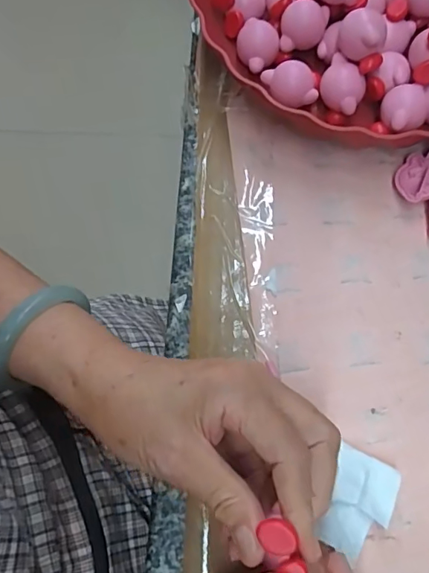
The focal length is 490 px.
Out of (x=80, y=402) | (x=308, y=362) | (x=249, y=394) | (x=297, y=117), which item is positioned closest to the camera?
(x=249, y=394)

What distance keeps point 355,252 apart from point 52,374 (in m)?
0.192

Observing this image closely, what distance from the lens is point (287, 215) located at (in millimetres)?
316

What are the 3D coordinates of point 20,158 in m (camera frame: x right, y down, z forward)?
(-0.502, -0.334, 1.320)

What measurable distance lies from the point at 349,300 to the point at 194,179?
13.1cm

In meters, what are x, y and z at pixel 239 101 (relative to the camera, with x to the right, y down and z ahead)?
(0.019, -0.129, 0.341)

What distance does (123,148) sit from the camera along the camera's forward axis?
4.418ft

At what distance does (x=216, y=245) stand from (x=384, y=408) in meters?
0.142

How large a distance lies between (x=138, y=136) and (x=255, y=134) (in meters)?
1.089

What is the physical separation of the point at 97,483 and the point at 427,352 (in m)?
0.232

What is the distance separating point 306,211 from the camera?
318mm

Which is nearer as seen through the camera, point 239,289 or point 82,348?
point 82,348

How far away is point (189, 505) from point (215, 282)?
0.130 metres

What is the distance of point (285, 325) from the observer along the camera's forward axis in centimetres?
29.4

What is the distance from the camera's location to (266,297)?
11.75 inches

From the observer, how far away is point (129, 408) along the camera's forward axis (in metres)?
0.228

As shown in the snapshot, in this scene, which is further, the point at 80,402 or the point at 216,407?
the point at 80,402

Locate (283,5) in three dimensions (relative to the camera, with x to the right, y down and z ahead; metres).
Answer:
(0.047, -0.188, 0.326)

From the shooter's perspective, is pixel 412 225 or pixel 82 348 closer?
pixel 82 348

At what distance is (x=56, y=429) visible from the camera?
33.7 cm

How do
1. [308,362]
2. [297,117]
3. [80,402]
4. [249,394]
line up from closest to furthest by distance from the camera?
[249,394] → [80,402] → [308,362] → [297,117]

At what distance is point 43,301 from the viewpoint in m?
0.274

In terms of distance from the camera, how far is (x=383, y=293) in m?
0.297
